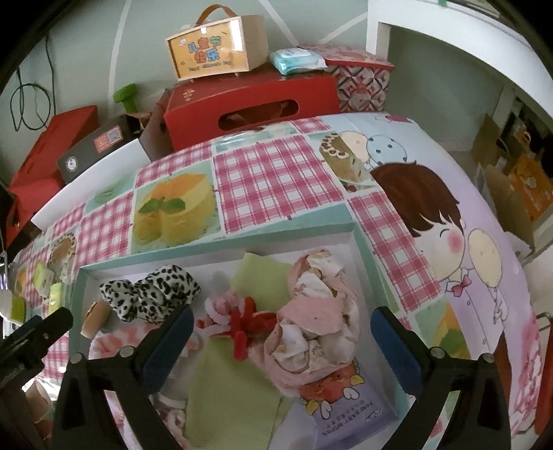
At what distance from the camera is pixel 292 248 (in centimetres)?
17.3

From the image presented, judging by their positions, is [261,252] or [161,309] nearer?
[161,309]

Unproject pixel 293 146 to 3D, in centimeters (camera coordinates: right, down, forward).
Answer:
(1.6, -12.1, 24.7)

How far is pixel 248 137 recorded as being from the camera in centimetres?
26.6

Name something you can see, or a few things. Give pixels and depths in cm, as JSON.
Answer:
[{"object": "tray", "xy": [359, 238], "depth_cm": 15.7}]

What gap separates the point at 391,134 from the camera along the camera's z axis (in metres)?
0.25

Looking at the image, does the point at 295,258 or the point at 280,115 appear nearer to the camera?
the point at 295,258

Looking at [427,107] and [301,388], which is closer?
[301,388]

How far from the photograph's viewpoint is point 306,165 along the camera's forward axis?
230 millimetres

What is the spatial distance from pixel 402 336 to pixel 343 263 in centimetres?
9.9

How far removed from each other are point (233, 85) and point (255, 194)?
0.862 feet

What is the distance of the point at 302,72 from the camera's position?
12.66 inches

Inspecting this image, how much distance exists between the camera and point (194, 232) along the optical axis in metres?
0.20

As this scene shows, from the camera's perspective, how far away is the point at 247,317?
13.1cm

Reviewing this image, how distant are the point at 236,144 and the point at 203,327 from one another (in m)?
0.23

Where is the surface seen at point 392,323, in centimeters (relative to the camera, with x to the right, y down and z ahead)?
(5.2, 3.7, 8.3)

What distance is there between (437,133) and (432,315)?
1.14 metres

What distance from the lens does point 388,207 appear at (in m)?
0.20
